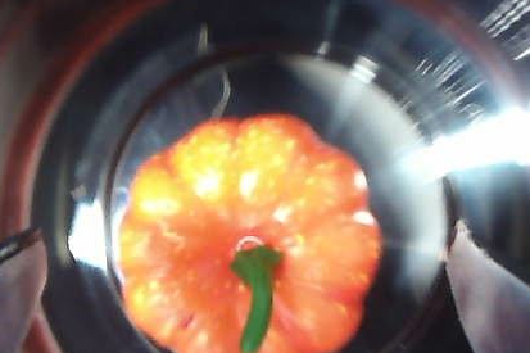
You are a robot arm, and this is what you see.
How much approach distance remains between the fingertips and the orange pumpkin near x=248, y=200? 23 mm
